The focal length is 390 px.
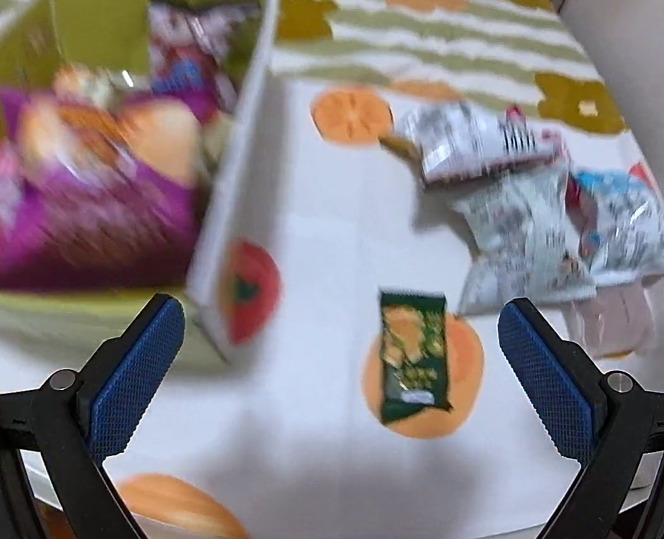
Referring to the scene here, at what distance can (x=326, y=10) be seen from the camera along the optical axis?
715mm

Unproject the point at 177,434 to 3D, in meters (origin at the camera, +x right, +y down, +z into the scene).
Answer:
(-0.101, 0.114, 0.228)

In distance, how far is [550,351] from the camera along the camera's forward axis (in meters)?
0.083

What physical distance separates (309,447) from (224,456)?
0.055m

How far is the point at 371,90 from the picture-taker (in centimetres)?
37.4

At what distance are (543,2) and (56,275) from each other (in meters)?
1.353

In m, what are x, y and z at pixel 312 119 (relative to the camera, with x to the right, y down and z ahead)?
(-0.019, -0.140, 0.346)

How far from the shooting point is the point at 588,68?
72.4 cm

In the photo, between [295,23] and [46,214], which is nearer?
[46,214]

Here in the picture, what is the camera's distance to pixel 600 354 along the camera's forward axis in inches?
10.27

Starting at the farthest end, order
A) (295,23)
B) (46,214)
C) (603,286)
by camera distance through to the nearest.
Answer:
(295,23) → (603,286) → (46,214)

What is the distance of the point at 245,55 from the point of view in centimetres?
30.4

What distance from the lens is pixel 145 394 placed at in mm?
88

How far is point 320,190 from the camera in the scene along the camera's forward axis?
31.5 centimetres

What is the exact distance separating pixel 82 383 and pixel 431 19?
37.65 inches

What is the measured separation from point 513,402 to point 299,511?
166 mm

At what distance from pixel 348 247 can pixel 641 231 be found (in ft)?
0.825

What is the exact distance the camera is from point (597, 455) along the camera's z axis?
0.053m

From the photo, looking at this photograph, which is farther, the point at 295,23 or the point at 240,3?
the point at 295,23

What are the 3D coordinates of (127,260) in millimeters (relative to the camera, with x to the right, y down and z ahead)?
(-102, -1, 176)

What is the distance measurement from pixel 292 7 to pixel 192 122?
71.3 centimetres

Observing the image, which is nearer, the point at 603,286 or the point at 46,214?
the point at 46,214

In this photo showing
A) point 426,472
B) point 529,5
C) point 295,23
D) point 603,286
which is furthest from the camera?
point 529,5
